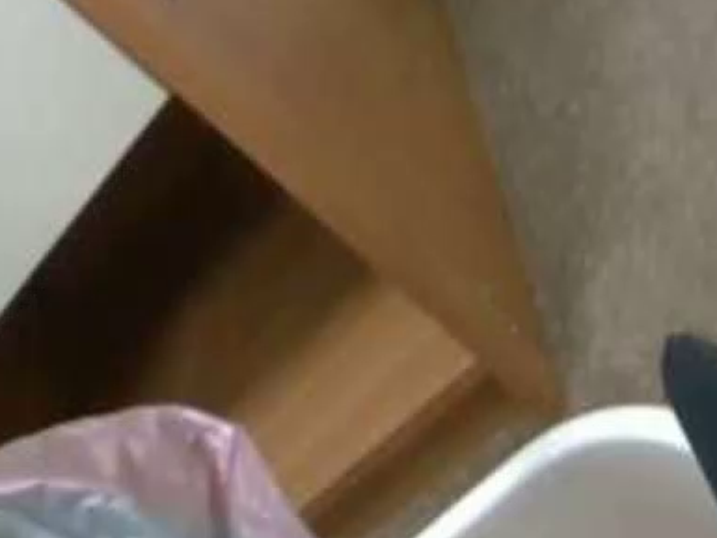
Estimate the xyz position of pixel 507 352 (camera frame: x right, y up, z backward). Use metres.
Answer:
(0.076, -0.032, -0.488)

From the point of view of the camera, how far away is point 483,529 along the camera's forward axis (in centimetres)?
20.1

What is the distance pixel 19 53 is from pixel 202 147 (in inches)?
16.49

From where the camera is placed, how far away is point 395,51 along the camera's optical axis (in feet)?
1.861

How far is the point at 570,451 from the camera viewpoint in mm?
188

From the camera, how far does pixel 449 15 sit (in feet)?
2.287

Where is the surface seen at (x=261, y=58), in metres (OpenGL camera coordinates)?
(-0.044, 0.071, -0.404)

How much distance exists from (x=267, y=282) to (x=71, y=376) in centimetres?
24.3

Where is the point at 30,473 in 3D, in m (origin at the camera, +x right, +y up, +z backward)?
(-0.089, -0.042, -0.238)

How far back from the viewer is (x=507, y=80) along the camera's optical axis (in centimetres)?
63.7

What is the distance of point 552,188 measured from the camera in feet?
1.905

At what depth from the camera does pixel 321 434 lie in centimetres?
55.2

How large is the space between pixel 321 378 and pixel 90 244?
0.324 m

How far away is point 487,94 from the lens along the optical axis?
25.44 inches

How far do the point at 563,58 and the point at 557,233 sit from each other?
97mm

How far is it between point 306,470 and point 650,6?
0.295 m

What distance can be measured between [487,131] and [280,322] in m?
0.171

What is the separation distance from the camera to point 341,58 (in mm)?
486
